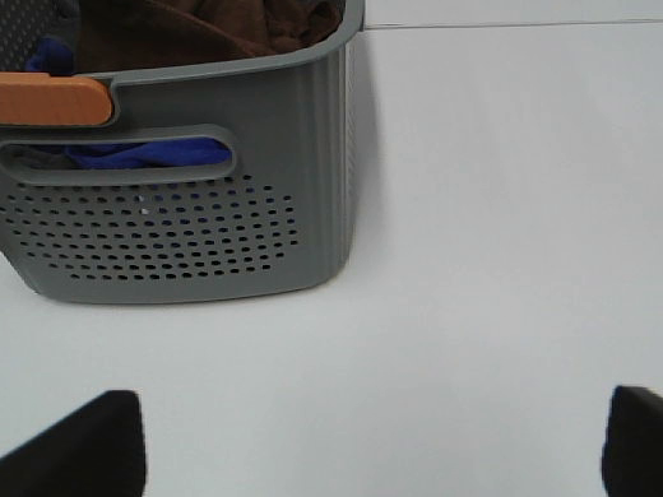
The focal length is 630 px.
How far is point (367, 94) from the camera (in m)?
0.597
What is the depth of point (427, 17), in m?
0.688
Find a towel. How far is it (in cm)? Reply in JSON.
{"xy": [188, 22], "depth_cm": 44.7}
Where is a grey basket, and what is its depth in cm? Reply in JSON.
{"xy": [175, 244], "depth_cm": 38.7}
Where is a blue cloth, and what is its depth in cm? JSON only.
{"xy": [135, 153], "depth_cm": 33.0}
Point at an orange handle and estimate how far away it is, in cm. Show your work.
Pixel: (33, 101)
Opposite edges: (40, 125), (41, 73)
Apparent size = √((41 − 40)² + (125 − 73)²) = 52 px
Actual size ≈ 2.4 cm
Depth = focal length × actual size / apparent size = 630 × 2.4 / 52 = 29.1 cm
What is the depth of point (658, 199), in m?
0.504
